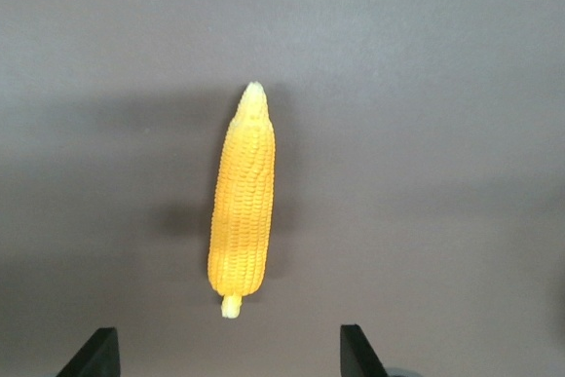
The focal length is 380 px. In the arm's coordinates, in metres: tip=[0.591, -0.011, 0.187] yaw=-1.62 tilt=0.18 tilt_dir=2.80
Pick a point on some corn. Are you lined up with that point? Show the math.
Corn: at (244, 196)
Going straight down, the gripper lands at: (249, 216)
Gap right in the image ≈ -0.004 m
Gap up in the image ≈ 0.017 m
Image right, in the arm's axes = (cos(yaw), sin(yaw)) = (cos(-1.62), sin(-1.62)) = (-0.049, -0.999)
Image up, in the arm's axes = (-sin(yaw), cos(yaw)) = (0.999, -0.049)
Move = gap right × image right + gap up × image up = -0.004 × (-0.049, -0.999) + 0.017 × (0.999, -0.049) = (0.017, 0.003) m
Target = tip + move = (0.591, -0.011) + (0.017, 0.003) = (0.608, -0.008) m
Length of the move = √(0.017² + 0.003²) = 0.017 m
Lined up (within 0.02 m)? 0.017 < 0.02, so yes
